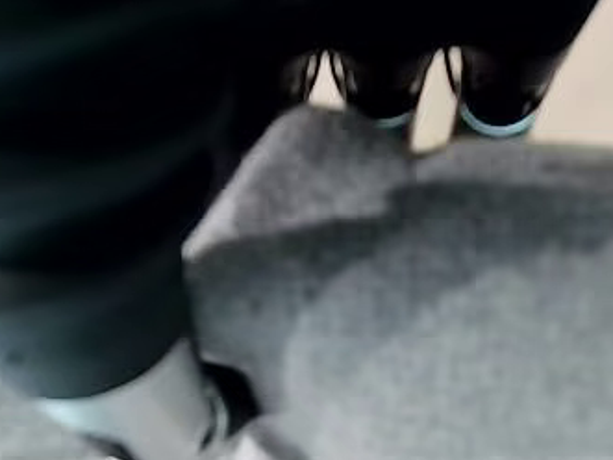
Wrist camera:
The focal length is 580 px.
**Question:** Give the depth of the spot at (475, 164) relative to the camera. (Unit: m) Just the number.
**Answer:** 0.097

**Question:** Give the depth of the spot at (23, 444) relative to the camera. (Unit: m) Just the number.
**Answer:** 0.107

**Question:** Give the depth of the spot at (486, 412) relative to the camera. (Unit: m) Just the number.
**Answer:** 0.084

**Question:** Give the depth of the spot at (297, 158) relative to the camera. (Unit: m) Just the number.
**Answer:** 0.106

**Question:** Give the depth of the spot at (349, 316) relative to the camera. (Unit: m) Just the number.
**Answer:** 0.094

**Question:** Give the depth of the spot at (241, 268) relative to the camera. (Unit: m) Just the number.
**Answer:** 0.102

